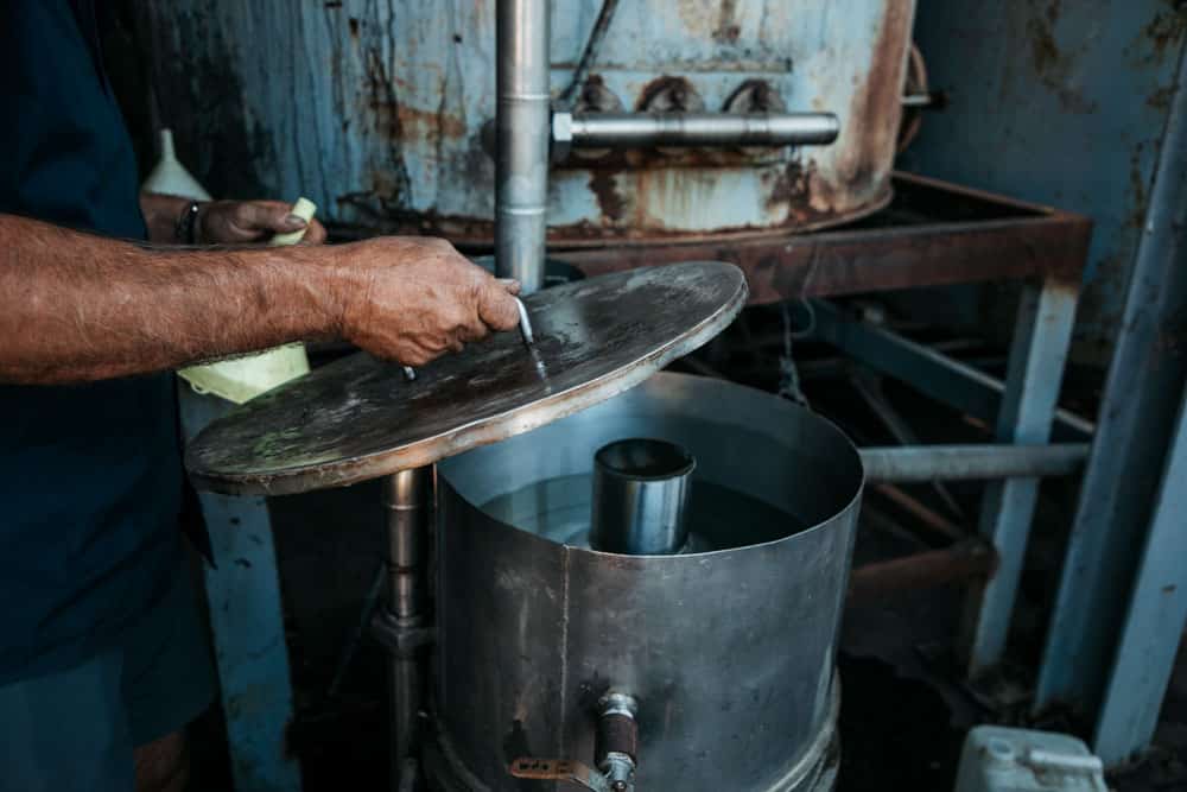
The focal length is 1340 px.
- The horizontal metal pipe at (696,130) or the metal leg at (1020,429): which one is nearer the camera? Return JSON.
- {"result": "horizontal metal pipe"}
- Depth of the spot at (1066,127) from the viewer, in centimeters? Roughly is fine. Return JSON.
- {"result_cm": 191}
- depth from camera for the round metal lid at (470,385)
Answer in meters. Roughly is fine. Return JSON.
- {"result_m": 0.86}
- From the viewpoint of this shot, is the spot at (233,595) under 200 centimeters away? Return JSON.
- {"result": true}
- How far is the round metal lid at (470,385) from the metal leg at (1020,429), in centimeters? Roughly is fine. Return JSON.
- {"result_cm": 84}
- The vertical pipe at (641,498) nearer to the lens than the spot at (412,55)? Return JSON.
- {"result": true}
